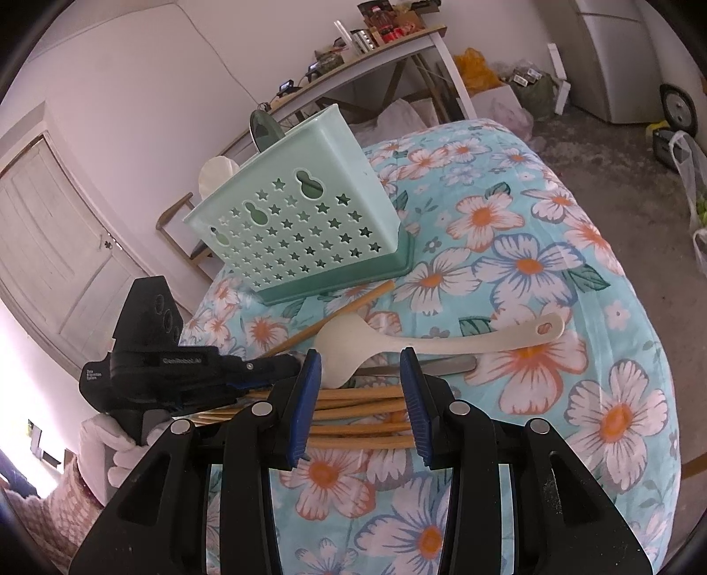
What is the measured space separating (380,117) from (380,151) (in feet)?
3.55

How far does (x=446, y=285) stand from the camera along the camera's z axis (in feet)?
0.60

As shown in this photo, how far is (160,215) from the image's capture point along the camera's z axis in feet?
4.18

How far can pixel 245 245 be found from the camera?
0.779 feet

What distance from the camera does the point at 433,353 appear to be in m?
0.15

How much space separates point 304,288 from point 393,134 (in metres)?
1.27

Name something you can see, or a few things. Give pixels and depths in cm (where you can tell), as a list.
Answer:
- cream rice paddle (435,346): 15.3 cm
- floral cloth (553,274): 13.6 cm
- metal spoon (452,366): 14.2 cm
- shelf table (389,49)
- mint green star-holed basket (305,230): 21.1 cm

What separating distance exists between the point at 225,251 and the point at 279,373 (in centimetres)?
13.6

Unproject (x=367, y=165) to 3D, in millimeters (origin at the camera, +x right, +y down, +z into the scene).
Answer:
(4, -97, 195)

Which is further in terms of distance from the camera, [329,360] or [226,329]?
[226,329]

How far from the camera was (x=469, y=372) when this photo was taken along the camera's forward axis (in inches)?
5.35

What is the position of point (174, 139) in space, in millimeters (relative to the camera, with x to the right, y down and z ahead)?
(-1286, -1034, 1317)

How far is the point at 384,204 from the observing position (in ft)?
0.69

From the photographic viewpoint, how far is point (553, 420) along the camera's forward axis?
0.308 ft

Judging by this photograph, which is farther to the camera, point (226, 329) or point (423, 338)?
point (226, 329)

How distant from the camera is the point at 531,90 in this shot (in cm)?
106.7

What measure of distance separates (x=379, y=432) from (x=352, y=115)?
199.3 cm

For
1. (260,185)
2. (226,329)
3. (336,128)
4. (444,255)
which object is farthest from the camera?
(226,329)
